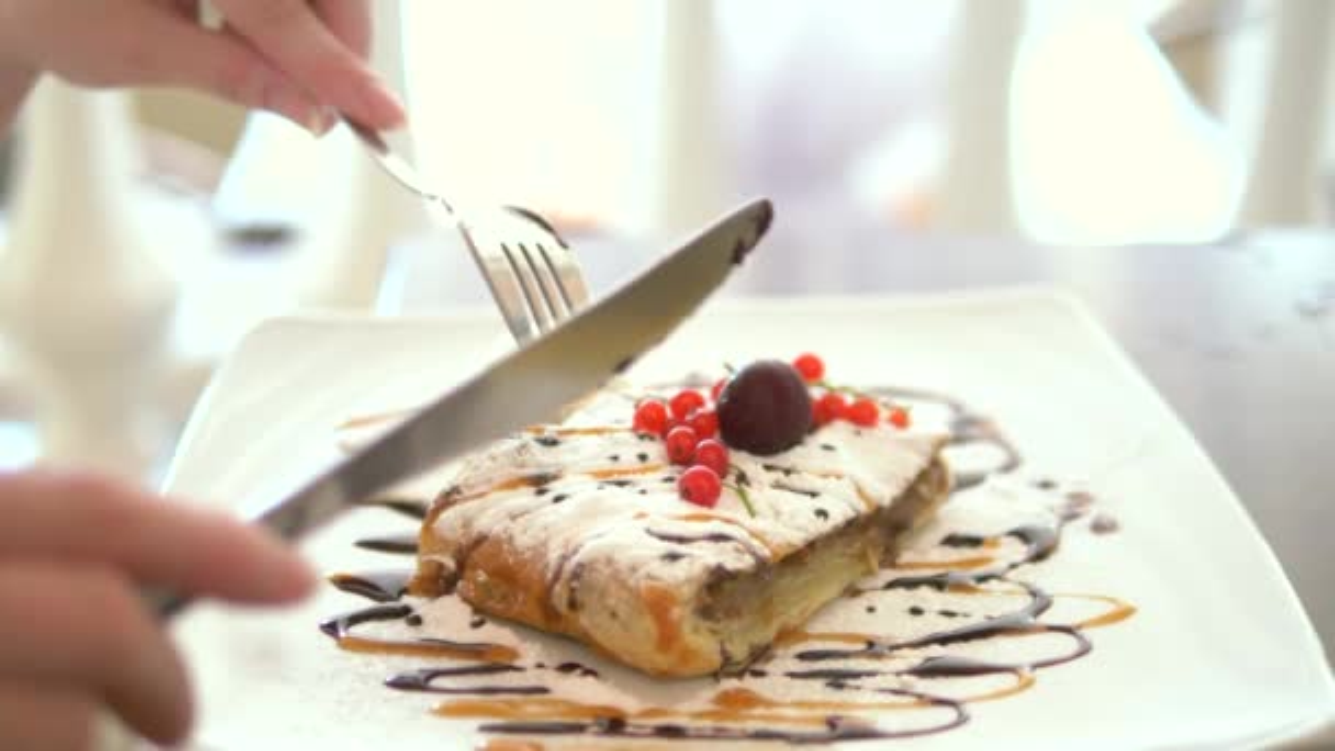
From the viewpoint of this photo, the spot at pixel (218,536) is thirty-seven centimetres away.
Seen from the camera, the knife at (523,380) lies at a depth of forty-three centimetres.
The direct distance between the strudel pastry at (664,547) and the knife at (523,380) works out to eight centimetres.
